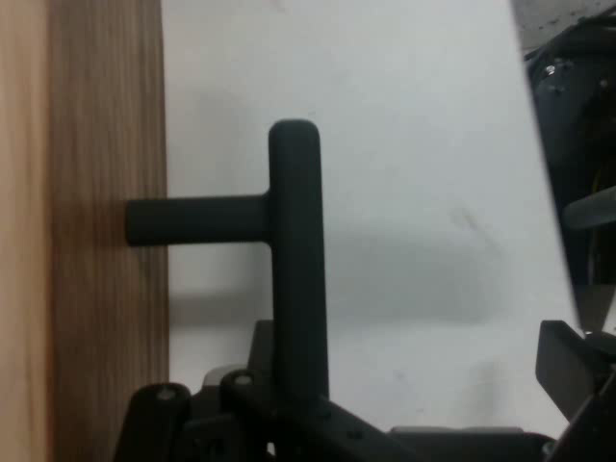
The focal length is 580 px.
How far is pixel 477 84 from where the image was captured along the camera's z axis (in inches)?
9.86

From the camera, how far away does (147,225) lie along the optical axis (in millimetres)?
148

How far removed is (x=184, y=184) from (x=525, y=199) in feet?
0.469

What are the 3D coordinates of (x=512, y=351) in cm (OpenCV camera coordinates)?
(8.4, 5.0, 24.1)

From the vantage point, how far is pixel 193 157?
24.5 centimetres

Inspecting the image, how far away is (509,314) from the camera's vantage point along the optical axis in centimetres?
24.2

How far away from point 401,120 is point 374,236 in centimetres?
5.1

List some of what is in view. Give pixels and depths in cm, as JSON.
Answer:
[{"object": "black T-shaped drawer handle", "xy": [296, 261], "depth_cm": 13.1}]

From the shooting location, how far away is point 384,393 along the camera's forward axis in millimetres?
239

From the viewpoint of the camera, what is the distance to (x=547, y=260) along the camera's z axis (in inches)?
9.61

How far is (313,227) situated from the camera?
0.437ft

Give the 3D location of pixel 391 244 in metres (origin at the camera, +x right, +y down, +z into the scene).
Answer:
(0.035, 0.006, 0.244)

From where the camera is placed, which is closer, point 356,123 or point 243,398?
point 243,398

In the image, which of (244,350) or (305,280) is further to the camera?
(244,350)

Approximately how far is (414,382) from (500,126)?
0.114m

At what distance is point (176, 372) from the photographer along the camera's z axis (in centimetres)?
23.7

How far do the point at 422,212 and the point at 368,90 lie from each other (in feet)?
0.187

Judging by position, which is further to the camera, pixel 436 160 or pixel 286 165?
pixel 436 160
